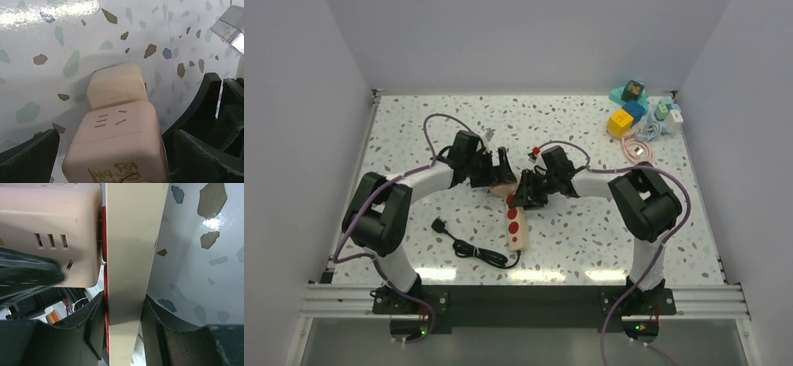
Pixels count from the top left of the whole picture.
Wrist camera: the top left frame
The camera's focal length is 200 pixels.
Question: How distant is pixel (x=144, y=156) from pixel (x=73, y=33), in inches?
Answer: 4.5 inches.

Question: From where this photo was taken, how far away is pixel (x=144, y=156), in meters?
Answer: 0.100 meters.

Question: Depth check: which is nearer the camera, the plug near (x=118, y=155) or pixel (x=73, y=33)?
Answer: The plug near (x=118, y=155).

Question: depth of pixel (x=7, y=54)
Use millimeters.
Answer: 142 millimeters.

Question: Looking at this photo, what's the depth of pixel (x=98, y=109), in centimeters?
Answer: 16.0 centimeters.

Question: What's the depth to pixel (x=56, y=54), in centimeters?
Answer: 16.0 centimeters.

